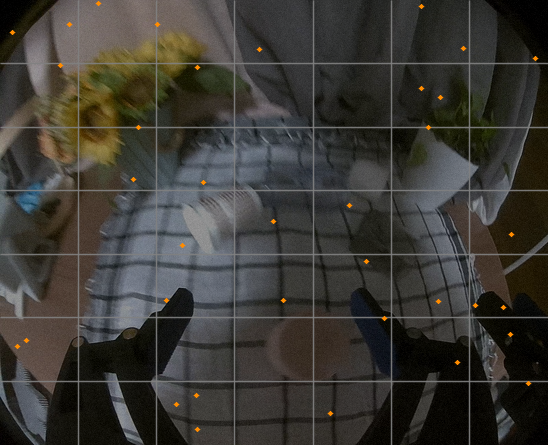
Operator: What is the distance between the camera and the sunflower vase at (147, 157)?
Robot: roughly 27.4 centimetres
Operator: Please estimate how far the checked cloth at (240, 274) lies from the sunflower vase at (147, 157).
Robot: roughly 22.8 centimetres
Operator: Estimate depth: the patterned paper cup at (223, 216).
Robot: roughly 25.2 centimetres
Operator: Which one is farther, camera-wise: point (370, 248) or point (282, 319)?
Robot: point (370, 248)
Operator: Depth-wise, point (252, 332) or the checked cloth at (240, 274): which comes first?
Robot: point (252, 332)
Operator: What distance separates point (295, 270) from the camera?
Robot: roughly 27.1 centimetres
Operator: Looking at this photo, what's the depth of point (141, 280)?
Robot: roughly 25.6 centimetres
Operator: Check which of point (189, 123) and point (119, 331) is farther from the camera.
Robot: point (189, 123)
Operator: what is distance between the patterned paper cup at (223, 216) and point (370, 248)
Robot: roughly 21.0 centimetres
